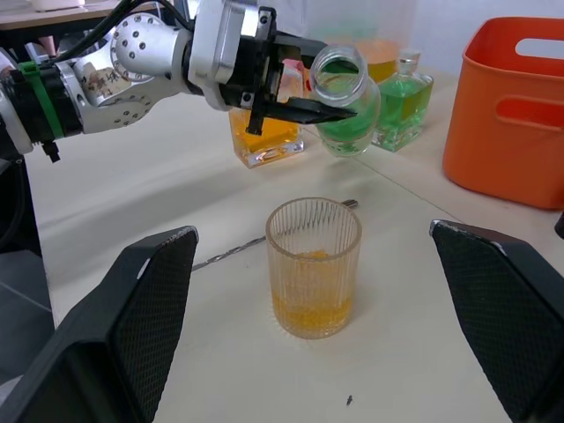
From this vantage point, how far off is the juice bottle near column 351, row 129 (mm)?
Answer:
336 mm
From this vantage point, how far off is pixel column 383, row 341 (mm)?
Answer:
273 mm
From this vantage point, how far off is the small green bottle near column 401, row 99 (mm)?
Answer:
464 mm
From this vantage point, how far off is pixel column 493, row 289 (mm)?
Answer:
73 mm
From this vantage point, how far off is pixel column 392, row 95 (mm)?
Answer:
468 mm
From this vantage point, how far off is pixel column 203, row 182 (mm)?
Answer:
451 mm
